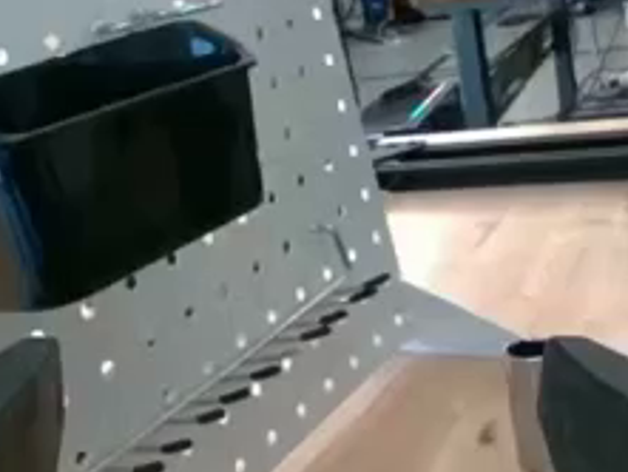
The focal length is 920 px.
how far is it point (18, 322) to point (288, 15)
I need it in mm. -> My estimate is 218 millimeters.
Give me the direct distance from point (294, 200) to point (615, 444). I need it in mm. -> It's about 365 millimeters.
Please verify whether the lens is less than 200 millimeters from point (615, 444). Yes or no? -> Yes.
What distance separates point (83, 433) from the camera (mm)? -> Roughly 343 millimeters from the viewpoint.
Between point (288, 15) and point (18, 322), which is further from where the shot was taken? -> It's point (288, 15).
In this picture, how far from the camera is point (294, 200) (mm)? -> Somewhere near 455 millimeters.
